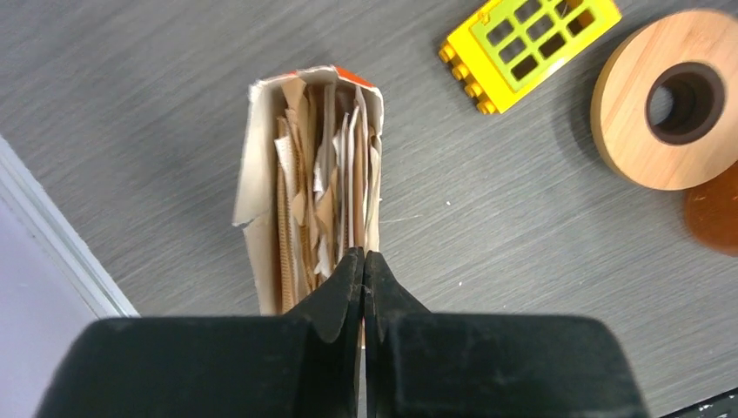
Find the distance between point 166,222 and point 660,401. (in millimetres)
The straight-line distance between point 166,222 and point 660,401 is 483 mm.

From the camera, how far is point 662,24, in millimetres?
The depth of point 662,24 is 247 mm.

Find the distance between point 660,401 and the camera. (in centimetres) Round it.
Relative to the camera, point 660,401 sits at a depth of 35 cm.

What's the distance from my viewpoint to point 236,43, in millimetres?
The camera sees point 236,43 at a depth of 283 mm.

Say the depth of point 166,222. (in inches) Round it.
In this image, the depth of point 166,222 is roughly 13 in.

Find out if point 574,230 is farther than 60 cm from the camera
No

